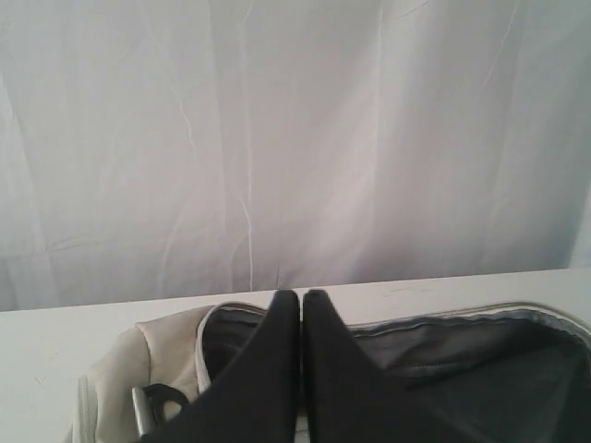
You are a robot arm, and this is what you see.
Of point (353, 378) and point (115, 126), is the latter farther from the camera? Yes
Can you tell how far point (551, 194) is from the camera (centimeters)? ~86.7 centimetres
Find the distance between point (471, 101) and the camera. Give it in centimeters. ~75.6 centimetres
